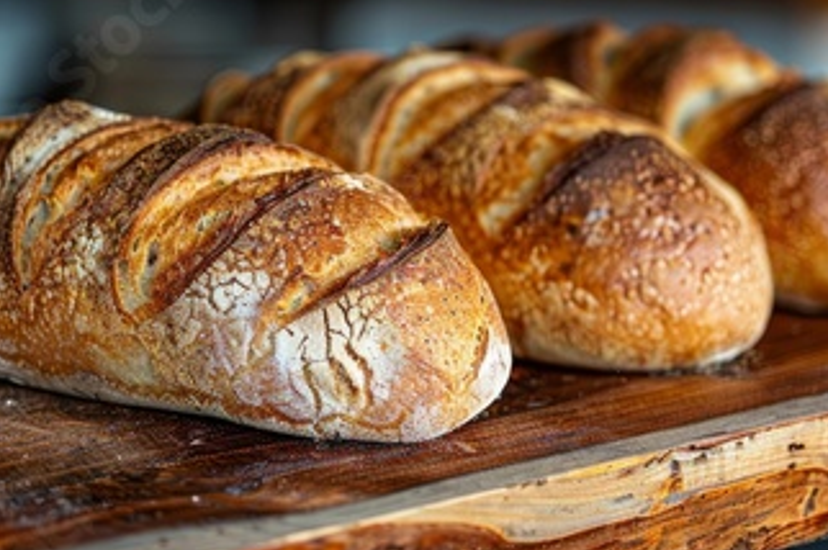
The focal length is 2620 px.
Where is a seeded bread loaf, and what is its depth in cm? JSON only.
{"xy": [536, 201], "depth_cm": 104.5}
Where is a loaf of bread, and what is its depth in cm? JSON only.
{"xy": [176, 278], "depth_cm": 95.0}
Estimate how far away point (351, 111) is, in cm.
109.0
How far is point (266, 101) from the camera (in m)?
1.12
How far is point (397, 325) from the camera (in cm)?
92.6
